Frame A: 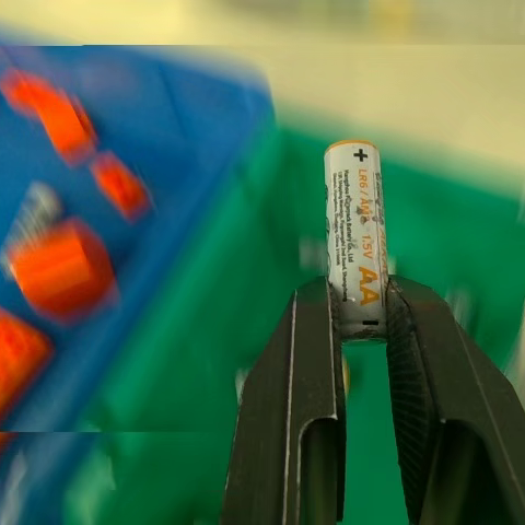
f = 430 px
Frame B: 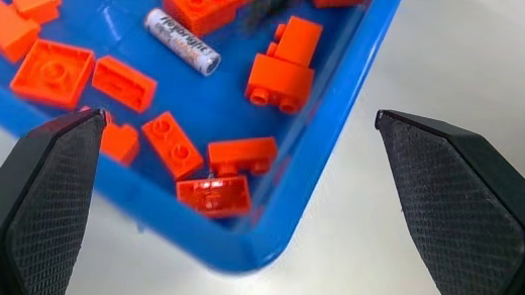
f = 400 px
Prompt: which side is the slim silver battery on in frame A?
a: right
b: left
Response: a

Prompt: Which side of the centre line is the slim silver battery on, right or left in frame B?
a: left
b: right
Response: a

